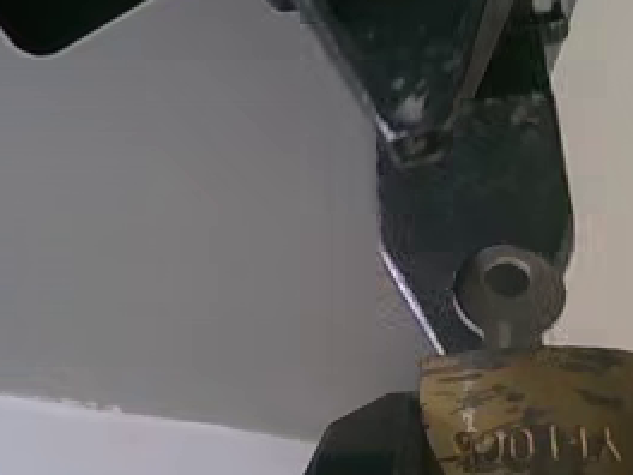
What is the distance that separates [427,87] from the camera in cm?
8.7

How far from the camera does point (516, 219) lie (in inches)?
4.33

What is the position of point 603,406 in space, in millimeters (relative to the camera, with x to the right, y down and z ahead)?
(28, 17, 89)

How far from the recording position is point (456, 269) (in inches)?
4.31

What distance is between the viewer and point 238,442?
2.835 ft

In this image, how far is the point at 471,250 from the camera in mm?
110

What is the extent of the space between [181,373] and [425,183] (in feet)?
2.430

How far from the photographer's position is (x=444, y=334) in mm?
109

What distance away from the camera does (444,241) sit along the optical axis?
11.1 cm

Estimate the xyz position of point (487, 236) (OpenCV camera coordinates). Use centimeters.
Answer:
(2.0, 0.0, 11.0)

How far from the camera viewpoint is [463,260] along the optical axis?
0.360 ft

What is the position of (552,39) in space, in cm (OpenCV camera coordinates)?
(3.2, -2.7, 13.0)

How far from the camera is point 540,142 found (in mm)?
113

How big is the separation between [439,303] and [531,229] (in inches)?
0.54
